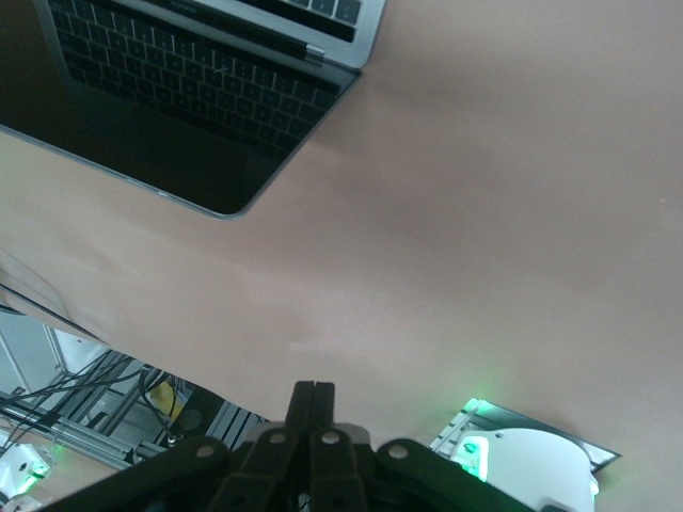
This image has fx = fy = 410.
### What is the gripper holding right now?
The gripper doesn't appear to be holding anything.

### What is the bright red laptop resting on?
The laptop is grey, not red; it's on a table.

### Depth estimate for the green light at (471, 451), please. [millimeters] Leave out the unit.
556

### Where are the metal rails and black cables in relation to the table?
The metal rails and cables are beyond the edge of the table, next to it.

